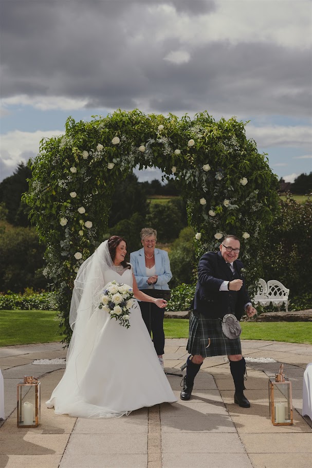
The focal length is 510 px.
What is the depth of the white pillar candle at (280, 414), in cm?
473.4
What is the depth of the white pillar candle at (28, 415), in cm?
478.5
